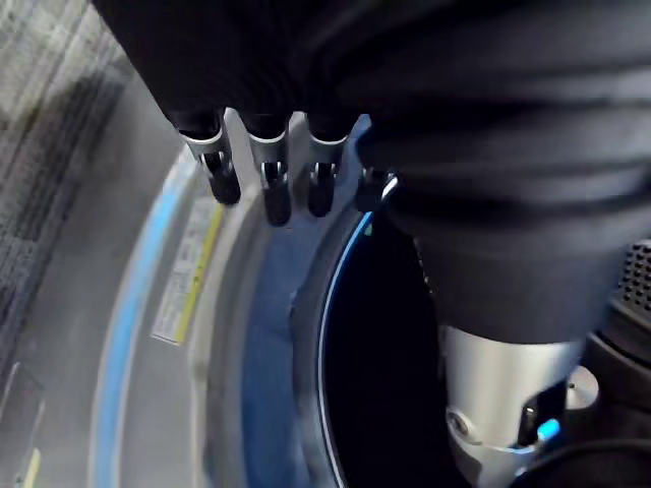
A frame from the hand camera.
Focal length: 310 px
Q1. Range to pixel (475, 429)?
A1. ~6.8 centimeters.

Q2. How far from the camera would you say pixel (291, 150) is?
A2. ~16.5 centimeters.

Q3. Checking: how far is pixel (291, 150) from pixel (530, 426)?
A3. ~15.0 centimeters.

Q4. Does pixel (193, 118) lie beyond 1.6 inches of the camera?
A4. Yes.

